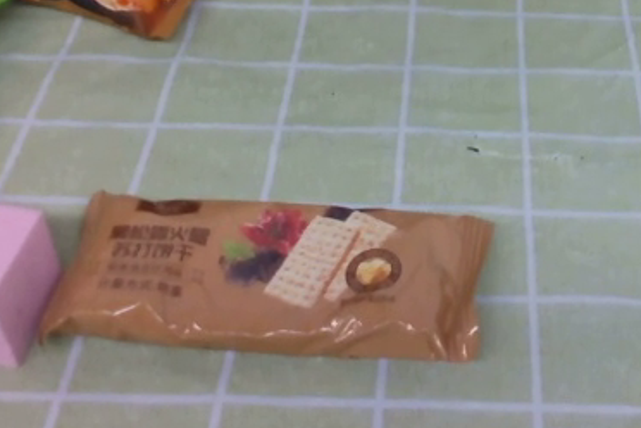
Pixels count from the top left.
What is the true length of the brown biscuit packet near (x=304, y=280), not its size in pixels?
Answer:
about 0.128m
